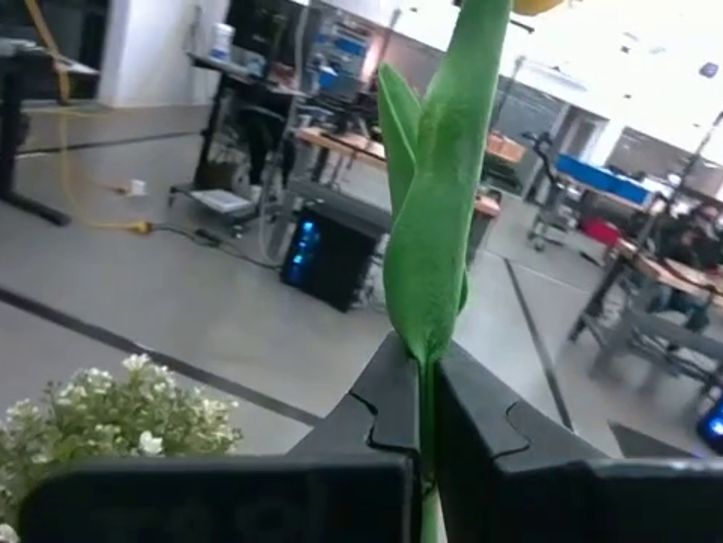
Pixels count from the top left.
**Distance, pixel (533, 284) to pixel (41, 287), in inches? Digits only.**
153.9

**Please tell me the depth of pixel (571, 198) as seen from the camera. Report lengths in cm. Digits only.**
531.5

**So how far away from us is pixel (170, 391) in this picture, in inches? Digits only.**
12.0

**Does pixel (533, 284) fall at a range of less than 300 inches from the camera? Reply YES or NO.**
YES.

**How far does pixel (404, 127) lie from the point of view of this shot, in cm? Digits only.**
11.1

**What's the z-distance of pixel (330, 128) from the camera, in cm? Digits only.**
316.1

